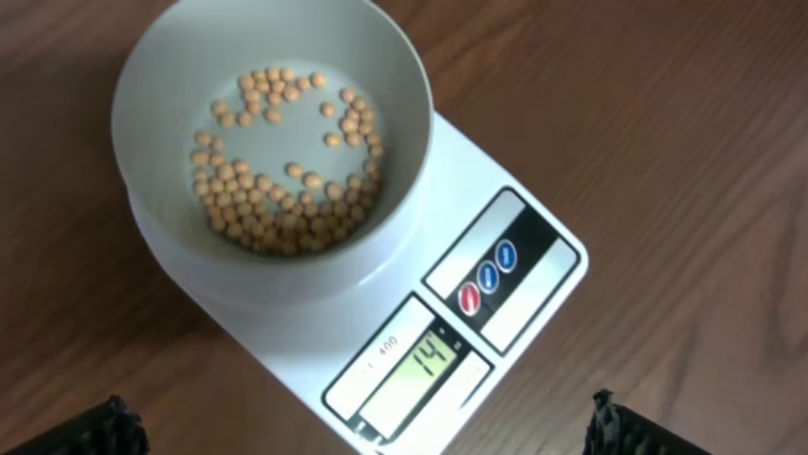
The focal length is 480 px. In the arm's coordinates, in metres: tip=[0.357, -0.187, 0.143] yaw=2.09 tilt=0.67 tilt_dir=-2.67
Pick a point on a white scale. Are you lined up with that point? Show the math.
White scale: pixel (393, 356)
Where the gripper would land if lowered vertically: (352, 394)
Offset right in the image: about 0.019 m
Offset up in the image: about 0.018 m
Image right, in the arm's axes = (cos(yaw), sin(yaw)) = (cos(2.09), sin(2.09)) = (-0.496, 0.868)
Image up, in the arm's axes = (-sin(yaw), cos(yaw)) = (-0.868, -0.496)
Move = offset right * image right + offset up * image up = 0.019 * (-0.496, 0.868) + 0.018 * (-0.868, -0.496) = (-0.025, 0.008) m
New position = tip + move = (0.357, -0.187) + (-0.025, 0.008) = (0.332, -0.179) m
Length of the move = sqrt((-0.025)^2 + 0.008^2) = 0.026 m
Lined up (within 0.02 m)? 0.026 >= 0.02, so no
